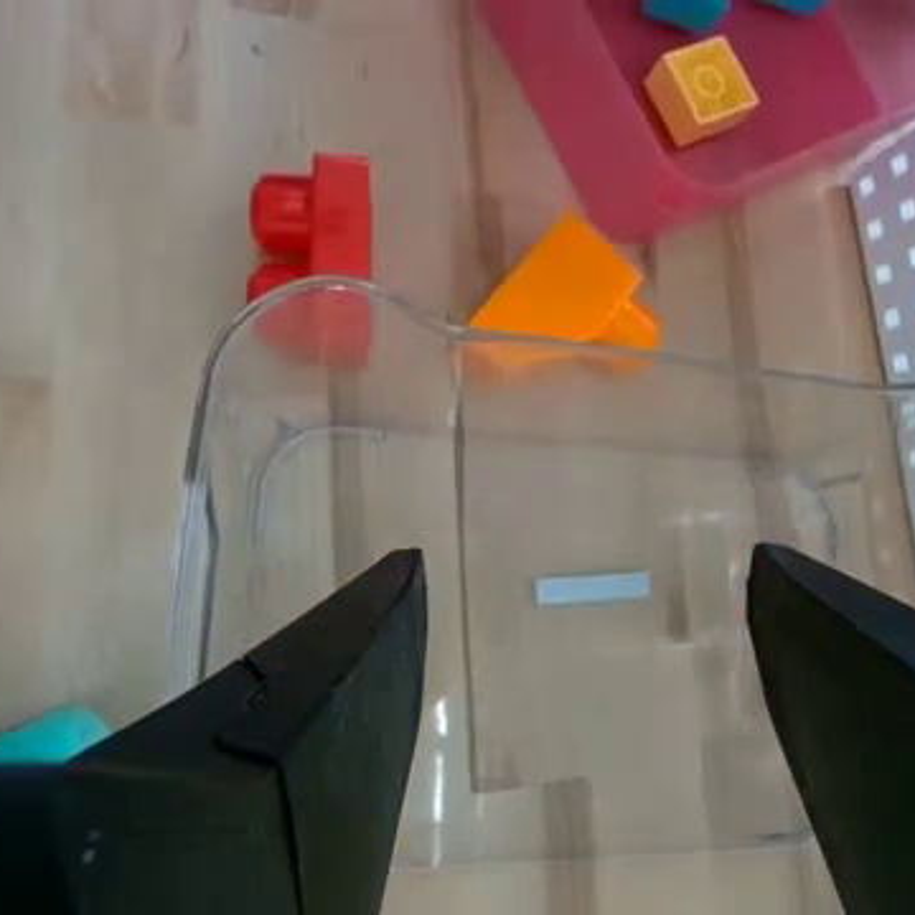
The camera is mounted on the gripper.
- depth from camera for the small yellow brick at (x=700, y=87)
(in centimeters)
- 32.9 cm
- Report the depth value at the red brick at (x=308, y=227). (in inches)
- 10.5 in
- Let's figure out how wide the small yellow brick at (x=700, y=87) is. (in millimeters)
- 40 mm
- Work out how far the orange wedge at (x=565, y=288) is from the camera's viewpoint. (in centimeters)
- 29.1 cm
